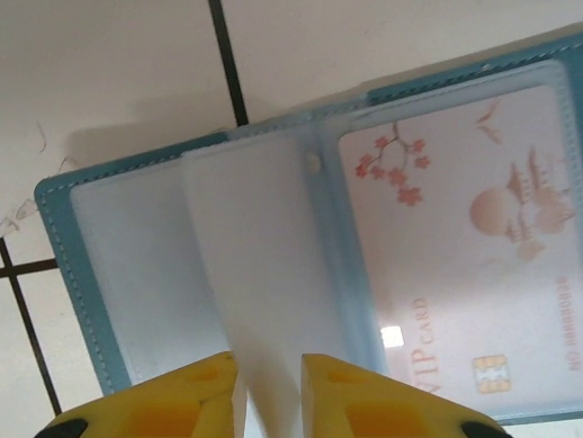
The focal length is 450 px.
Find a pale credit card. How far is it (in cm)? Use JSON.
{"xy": [463, 195], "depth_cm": 12.3}
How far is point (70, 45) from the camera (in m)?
0.140
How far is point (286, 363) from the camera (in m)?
0.101
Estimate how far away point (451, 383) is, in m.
0.132
